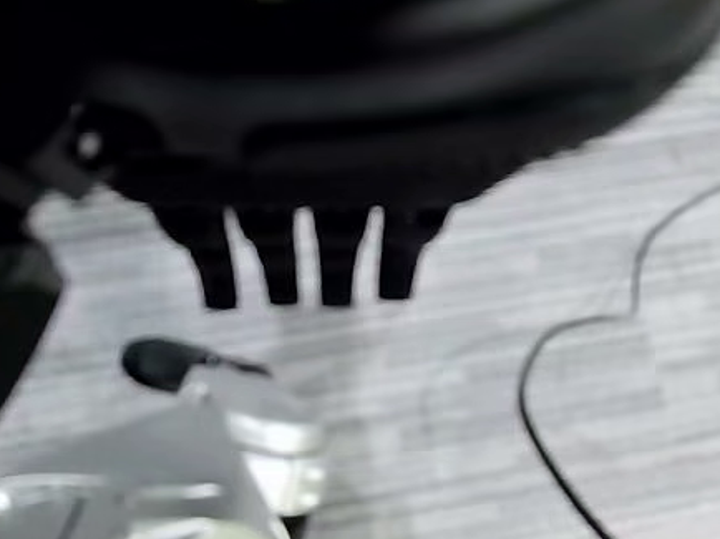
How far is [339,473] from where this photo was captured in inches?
23.90

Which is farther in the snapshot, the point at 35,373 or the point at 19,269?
the point at 35,373

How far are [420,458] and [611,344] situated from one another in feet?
0.985

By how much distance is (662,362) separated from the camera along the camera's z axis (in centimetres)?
68.2

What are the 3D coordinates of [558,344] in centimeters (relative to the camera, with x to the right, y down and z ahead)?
(26.4, 10.1, 67.4)

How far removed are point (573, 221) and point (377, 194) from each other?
2.323 feet

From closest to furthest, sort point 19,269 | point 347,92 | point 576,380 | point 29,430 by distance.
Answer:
point 347,92, point 19,269, point 29,430, point 576,380

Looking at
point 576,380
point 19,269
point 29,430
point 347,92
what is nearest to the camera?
point 347,92

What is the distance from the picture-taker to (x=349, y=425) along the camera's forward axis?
0.621 meters

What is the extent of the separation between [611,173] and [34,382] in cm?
79.6

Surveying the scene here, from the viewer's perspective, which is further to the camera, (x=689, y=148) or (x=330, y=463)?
(x=689, y=148)

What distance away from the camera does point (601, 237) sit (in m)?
0.709

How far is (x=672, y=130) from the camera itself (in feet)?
2.460

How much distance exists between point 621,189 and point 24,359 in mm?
770

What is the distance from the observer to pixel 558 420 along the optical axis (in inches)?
25.63

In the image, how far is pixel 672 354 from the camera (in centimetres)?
68.6

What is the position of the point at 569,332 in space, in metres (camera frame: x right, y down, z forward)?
(0.281, 0.086, 0.680)

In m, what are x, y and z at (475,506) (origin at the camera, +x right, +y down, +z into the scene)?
(0.149, 0.306, 0.619)

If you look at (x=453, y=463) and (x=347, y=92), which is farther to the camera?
(x=453, y=463)

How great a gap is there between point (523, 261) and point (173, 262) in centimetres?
45.8

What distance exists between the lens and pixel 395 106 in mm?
49

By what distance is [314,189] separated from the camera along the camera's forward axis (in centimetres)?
6.2

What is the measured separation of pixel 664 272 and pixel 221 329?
60.1 cm
